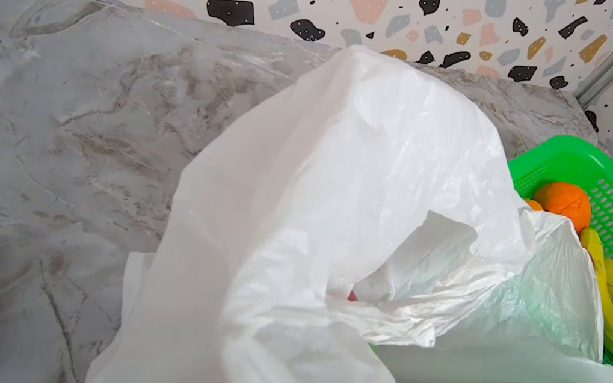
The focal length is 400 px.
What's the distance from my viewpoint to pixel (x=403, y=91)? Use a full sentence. The distance from the camera to pixel (x=403, y=91) is 6.0 in.
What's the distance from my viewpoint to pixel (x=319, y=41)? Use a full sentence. The distance from the camera to pixel (x=319, y=41) is 22.7 in.
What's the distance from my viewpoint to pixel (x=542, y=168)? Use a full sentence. The distance from the camera to pixel (x=542, y=168) is 16.8 in.
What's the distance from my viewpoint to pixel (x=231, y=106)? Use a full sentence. The distance from the camera to pixel (x=231, y=106) is 17.6 in.
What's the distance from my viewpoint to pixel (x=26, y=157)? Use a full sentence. The distance from the camera to pixel (x=26, y=157) is 14.0 in.
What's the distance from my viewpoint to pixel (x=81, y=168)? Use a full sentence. The distance from the camera to pixel (x=81, y=168) is 14.3 in.
